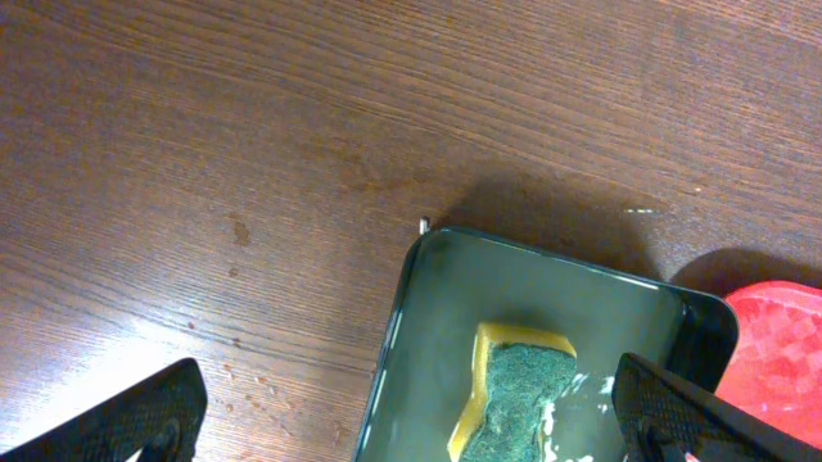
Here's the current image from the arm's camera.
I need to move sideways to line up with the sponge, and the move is 6.5 cm right.
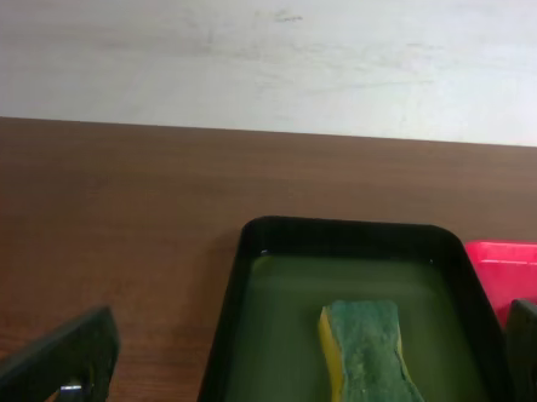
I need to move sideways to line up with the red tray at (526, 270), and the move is 20.1 cm right.
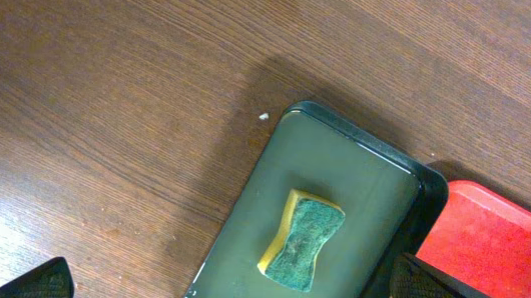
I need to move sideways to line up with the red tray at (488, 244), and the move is 29.2 cm right.
